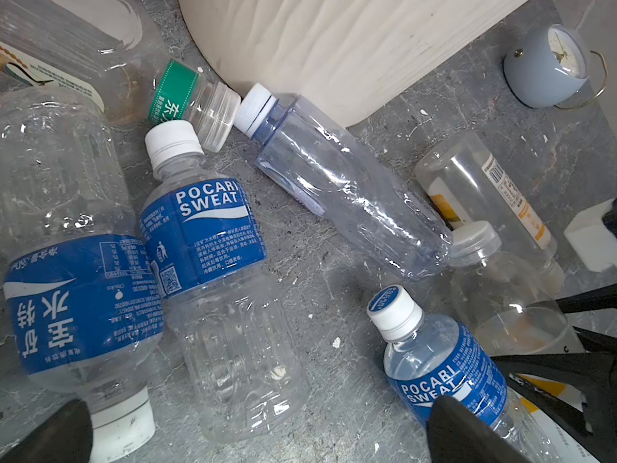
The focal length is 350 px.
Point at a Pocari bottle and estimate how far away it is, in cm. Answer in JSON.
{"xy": [81, 288], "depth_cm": 14.5}
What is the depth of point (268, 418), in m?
0.191
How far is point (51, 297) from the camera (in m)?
0.143
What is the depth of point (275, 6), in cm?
20.0
